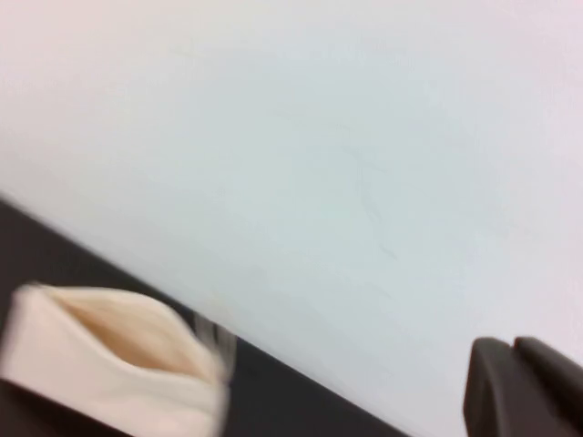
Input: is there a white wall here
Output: Yes
